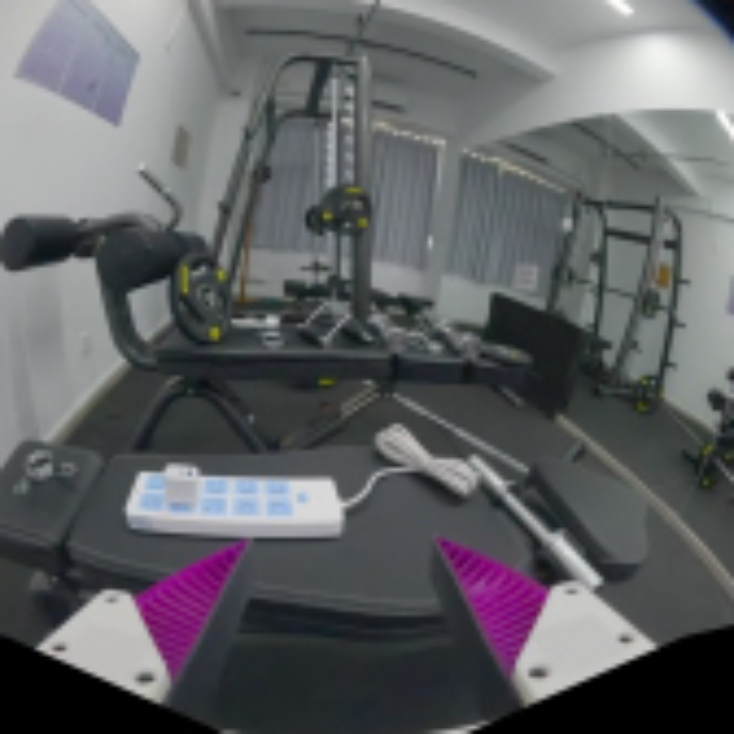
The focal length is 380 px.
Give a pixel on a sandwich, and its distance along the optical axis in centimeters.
Not in frame

Where in the image do you see a dark table, and how far from the camera (in centimeters)?
(120, 543), 36.7 centimeters

Can you measure the white power strip at (229, 495) to the spot at (360, 723)?
66.1 centimeters

Is the spot at (268, 146) nearer the camera than the white charger, or is it the reverse?
The white charger

